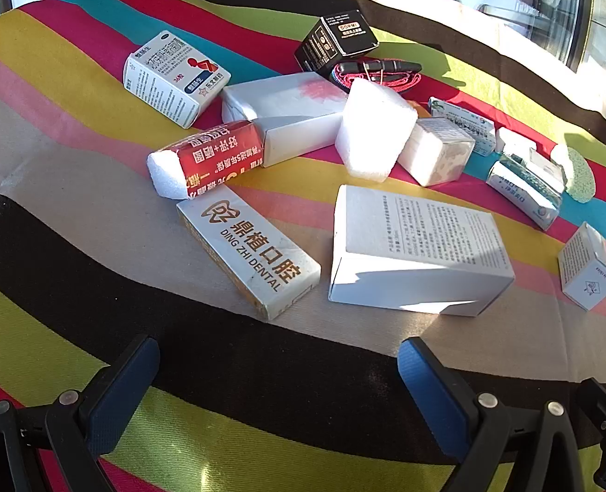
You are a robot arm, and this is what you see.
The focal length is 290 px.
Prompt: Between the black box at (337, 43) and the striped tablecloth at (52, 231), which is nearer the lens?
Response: The striped tablecloth.

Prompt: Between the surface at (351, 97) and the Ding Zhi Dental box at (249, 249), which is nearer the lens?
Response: The Ding Zhi Dental box at (249, 249).

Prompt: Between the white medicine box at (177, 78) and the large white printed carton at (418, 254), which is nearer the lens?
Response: The large white printed carton.

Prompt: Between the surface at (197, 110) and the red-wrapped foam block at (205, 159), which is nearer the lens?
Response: The red-wrapped foam block at (205, 159).

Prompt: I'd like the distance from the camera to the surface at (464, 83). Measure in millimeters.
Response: Roughly 252mm.

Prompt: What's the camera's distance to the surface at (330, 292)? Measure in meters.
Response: Roughly 0.125m.

